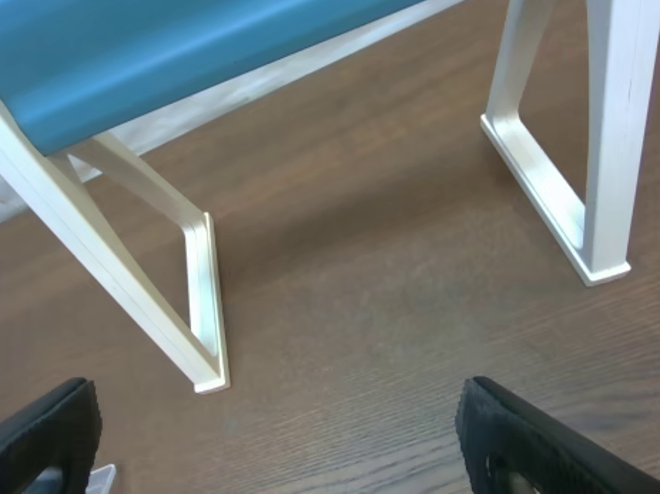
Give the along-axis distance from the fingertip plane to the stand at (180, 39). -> 0.141 m
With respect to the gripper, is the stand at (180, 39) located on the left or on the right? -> Left
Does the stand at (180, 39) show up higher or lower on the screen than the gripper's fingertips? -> Higher
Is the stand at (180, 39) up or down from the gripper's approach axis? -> Up
